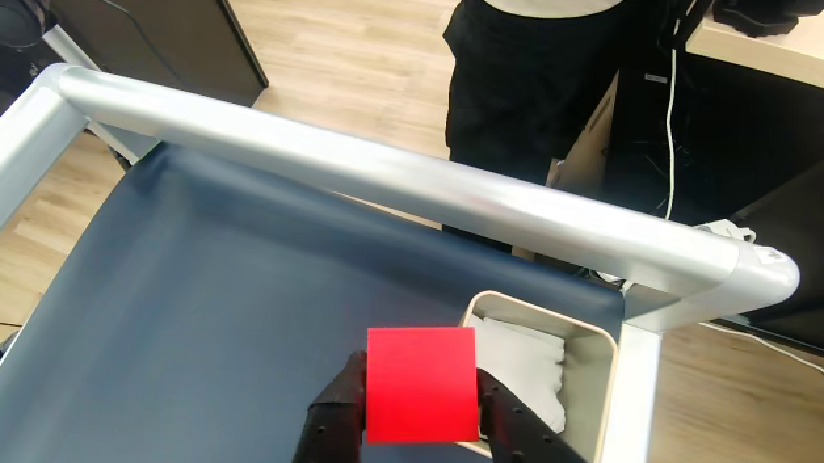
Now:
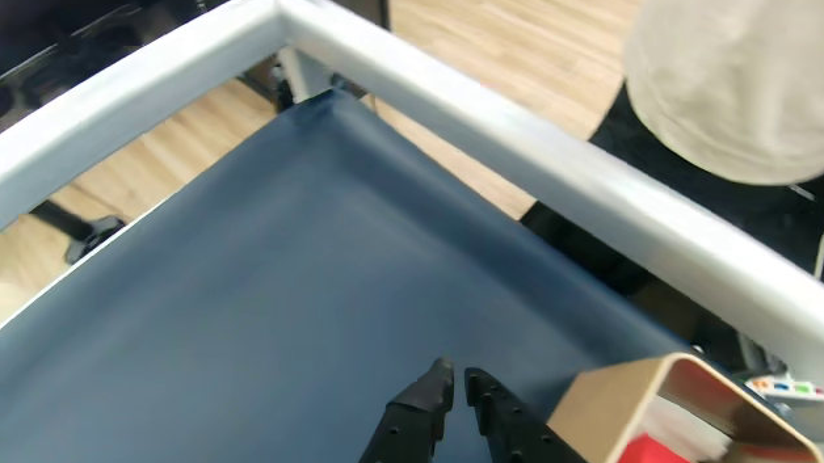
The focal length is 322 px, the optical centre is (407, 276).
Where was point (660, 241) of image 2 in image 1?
[444, 205]
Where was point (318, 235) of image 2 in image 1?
[192, 289]
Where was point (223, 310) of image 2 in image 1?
[124, 393]
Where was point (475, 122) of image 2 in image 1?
[270, 148]
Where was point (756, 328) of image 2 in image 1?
[542, 247]
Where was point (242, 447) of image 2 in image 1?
out of view
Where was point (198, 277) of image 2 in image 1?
[90, 371]
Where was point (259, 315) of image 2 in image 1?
[159, 385]
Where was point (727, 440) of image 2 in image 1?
[561, 341]
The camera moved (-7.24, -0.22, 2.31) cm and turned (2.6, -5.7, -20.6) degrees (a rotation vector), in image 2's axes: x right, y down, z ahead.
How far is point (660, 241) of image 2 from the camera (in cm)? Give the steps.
Same point in image 1: (444, 205)
Lens distortion: small
Without the rotation = (444, 205) rotated by (-2.6, 5.7, 20.6) degrees = (496, 242)
Parallax in x = 496 − 660 = -164 px
Pixels from centre = 496 − 407 = 89 px
Depth = (focal length × move right − pixels from centre × move ahead) / parallax = (322 × (-7.24) − 89 × 2.31) / (-164) = (-2331.28 − 205.59) / (-164) = -2536.87 / (-164) = 15.5 cm
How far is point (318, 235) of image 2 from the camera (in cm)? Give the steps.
Same point in image 1: (192, 289)
Lens distortion: small
Without the rotation = (192, 289) rotated by (-2.6, 5.7, 20.6) degrees = (241, 236)
Parallax in x = 241 − 318 = -77 px
Pixels from centre = 241 − 407 = -166 px
Depth = (focal length × move right − pixels from centre × move ahead) / parallax = (322 × (-7.24) − (-166) × 2.31) / (-77) = (-2331.28 − (-383.46)) / (-77) = -1947.82 / (-77) = 25.3 cm
